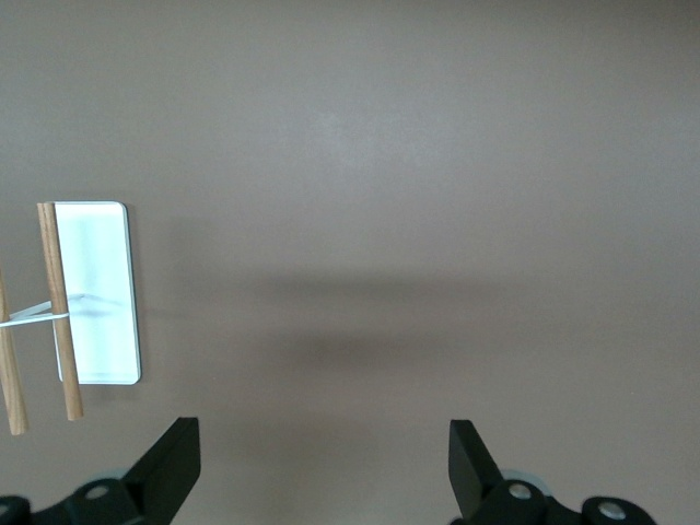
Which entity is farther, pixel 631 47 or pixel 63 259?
pixel 63 259

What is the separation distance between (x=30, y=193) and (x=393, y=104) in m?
0.458

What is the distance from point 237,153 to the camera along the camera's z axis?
0.506 m

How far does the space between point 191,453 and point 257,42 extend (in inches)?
18.55

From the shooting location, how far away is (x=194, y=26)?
483mm

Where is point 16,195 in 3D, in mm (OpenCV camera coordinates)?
(-418, -89, 521)

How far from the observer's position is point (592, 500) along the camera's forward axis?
0.328 ft

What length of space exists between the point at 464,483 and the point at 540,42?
0.505 metres

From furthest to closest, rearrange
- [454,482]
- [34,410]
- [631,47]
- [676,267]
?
[34,410] → [676,267] → [631,47] → [454,482]

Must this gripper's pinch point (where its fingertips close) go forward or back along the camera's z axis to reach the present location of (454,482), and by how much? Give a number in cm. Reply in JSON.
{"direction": "back", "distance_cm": 2.1}

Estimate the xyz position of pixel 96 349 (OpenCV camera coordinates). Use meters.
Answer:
(-0.335, 0.107, 0.549)

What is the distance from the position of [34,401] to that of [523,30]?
30.51 inches

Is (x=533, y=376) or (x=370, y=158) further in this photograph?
(x=533, y=376)

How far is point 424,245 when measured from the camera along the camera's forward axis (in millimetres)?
519

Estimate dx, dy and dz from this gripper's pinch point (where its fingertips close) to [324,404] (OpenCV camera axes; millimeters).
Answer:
(-28, 118, 394)

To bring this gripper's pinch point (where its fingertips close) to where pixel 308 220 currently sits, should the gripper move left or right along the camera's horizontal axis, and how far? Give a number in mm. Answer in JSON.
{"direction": "left", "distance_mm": 44}

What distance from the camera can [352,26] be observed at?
478 mm

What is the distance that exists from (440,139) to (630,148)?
223 mm

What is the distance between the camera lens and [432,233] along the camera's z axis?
51.6cm

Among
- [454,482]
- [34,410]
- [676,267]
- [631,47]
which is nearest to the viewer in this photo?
[454,482]

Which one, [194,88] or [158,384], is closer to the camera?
[194,88]

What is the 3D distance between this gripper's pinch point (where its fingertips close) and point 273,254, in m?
0.380

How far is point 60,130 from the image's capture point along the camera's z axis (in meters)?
0.507

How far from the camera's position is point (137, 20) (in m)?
0.483

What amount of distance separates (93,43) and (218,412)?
478mm

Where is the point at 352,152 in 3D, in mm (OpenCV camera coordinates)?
(-1, -136, 502)

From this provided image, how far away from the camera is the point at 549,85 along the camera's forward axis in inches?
19.03
